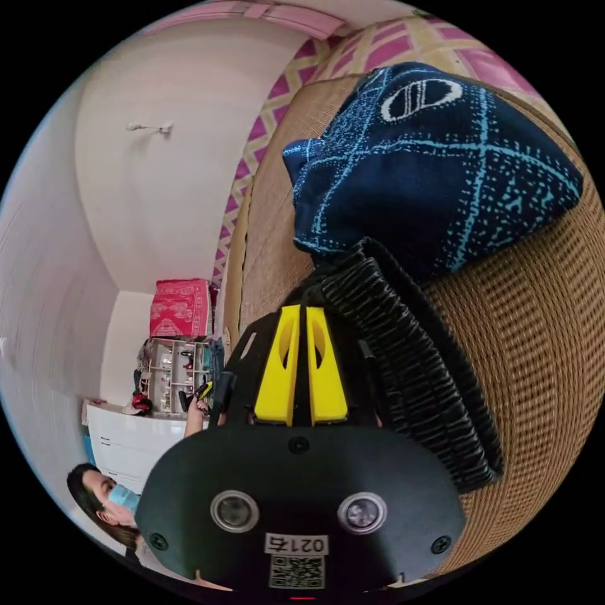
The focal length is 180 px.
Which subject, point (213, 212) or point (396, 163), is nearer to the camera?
point (396, 163)

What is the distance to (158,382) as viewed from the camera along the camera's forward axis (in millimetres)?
2416

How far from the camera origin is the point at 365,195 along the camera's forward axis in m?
0.136

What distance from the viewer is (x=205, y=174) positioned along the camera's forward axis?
134.0 centimetres

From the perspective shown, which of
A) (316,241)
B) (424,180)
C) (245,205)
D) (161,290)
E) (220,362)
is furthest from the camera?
(161,290)

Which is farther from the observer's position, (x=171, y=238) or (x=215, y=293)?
(x=215, y=293)

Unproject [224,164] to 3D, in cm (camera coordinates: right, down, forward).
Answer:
(-78.6, -139.1, 130.4)

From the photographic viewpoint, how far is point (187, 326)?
2635 mm

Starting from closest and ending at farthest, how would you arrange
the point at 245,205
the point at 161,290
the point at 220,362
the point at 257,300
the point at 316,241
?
the point at 316,241 < the point at 257,300 < the point at 220,362 < the point at 245,205 < the point at 161,290

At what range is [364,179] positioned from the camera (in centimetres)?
13.7

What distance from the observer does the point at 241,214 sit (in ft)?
5.354

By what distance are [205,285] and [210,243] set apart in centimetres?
97.2

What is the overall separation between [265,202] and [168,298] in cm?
293.1

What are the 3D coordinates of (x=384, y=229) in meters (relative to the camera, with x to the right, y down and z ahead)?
(0.067, -0.066, 0.134)

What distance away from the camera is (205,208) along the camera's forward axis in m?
1.719

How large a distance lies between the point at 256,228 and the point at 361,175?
35.22 inches

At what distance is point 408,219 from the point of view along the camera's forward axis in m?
0.115

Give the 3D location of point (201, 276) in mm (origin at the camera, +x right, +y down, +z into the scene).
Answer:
(-1852, -551, 2845)

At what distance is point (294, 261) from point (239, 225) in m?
1.466

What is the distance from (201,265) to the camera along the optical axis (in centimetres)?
258.9

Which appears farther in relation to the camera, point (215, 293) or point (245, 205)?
point (215, 293)

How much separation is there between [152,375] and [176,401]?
0.624m

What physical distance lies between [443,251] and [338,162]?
0.495ft
